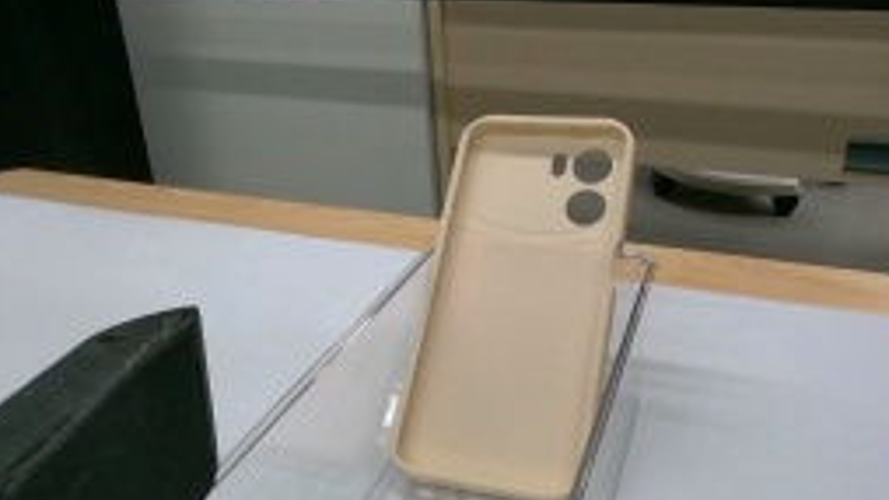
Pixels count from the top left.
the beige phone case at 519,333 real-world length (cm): 16.8
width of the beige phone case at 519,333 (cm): 8.0
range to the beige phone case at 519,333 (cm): 31.4
